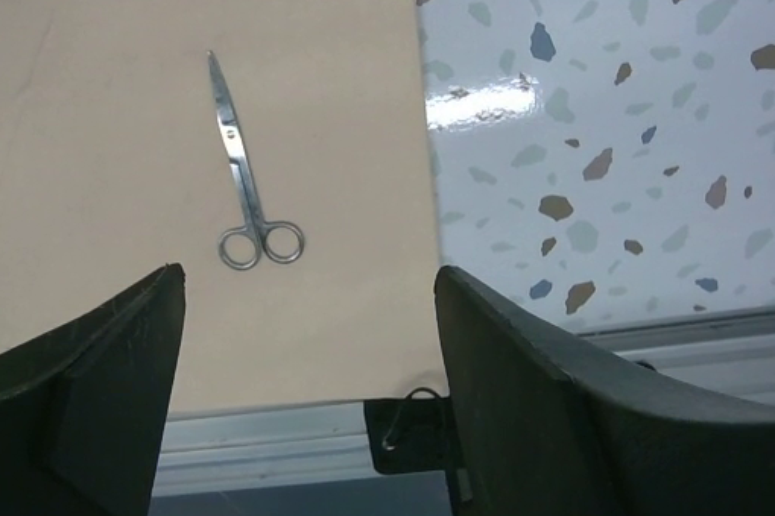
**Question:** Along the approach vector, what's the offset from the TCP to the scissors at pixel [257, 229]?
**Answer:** approximately 14.7 cm

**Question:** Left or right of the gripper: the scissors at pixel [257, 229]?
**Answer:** left

